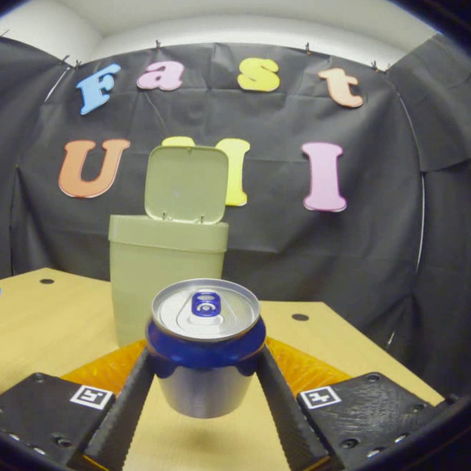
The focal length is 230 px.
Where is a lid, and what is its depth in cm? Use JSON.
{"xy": [188, 168], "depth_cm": 52.0}
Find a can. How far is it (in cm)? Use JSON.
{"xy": [203, 330], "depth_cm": 9.5}
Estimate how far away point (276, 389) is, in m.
0.075
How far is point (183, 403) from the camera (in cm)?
10.3
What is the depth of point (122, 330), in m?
0.384
